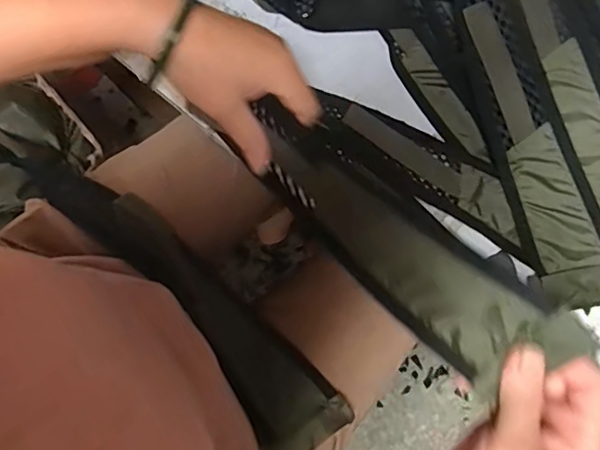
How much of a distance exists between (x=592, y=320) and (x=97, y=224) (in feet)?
1.617

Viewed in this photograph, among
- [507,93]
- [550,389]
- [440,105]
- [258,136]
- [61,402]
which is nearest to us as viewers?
[61,402]

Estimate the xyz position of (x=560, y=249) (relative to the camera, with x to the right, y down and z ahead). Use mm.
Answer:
(224, 20, 460)

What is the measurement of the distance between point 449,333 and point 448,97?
0.252 meters

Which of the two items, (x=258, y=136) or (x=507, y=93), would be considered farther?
(x=507, y=93)

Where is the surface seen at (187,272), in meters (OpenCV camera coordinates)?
(-0.107, 0.043, 0.536)

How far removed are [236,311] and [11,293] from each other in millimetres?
262

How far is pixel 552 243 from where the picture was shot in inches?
18.16

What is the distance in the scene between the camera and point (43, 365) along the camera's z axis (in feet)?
0.943

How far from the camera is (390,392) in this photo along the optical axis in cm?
118.6

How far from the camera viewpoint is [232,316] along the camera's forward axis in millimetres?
539

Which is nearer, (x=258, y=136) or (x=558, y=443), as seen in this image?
(x=558, y=443)

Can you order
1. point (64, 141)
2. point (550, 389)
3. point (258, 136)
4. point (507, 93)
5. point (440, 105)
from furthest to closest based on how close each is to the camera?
point (64, 141)
point (440, 105)
point (507, 93)
point (258, 136)
point (550, 389)

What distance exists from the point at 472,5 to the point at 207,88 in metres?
0.234

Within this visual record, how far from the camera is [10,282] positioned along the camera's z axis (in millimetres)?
300

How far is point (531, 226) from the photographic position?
1.523ft

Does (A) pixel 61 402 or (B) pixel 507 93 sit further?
(B) pixel 507 93

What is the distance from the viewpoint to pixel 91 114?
50.30 inches

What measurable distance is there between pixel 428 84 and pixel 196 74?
0.831ft

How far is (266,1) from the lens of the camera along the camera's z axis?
0.504m

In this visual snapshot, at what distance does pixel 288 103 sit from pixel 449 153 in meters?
0.195

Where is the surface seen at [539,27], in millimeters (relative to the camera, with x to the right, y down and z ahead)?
(197, -161, 414)

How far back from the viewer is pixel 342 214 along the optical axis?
0.355 metres
